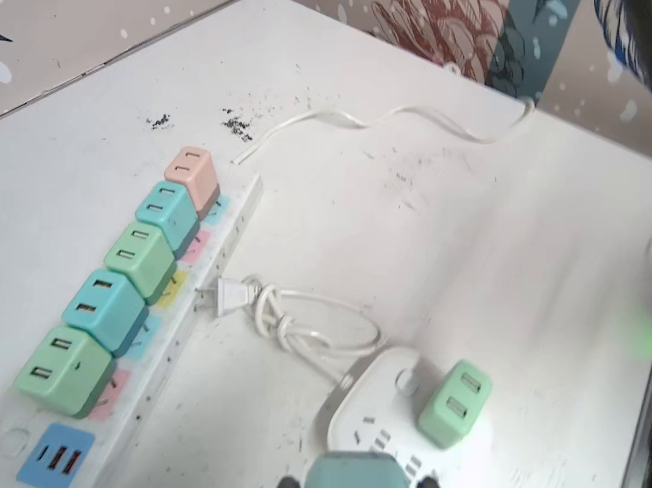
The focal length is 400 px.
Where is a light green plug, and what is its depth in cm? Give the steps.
Location: (450, 414)
Endpoints: (432, 441), (480, 371)
Apparent size = √((480 − 432)² + (441 − 371)²) = 85 px
True size ≈ 5.1 cm
Distance from the camera = focal length × true size ÷ apparent size = 400 × 5.1 ÷ 85 = 24.0 cm
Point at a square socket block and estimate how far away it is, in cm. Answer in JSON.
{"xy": [66, 372], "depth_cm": 23.6}
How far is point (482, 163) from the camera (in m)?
0.471
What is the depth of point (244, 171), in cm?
39.8
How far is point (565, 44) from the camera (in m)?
0.522
